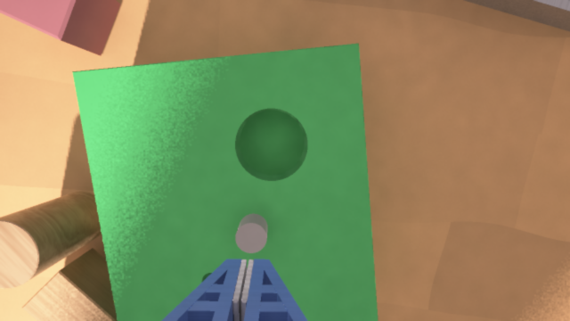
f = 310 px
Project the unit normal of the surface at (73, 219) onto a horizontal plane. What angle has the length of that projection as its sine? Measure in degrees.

90

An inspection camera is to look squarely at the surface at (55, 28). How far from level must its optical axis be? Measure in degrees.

88

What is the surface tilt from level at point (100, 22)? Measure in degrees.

90

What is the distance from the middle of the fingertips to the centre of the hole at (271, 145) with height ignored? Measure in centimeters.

4

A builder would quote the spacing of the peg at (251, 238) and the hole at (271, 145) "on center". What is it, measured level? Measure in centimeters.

4

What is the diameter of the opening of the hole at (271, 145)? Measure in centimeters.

3

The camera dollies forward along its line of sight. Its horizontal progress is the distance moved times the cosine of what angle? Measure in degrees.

83

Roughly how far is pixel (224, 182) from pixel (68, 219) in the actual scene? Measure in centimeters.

8

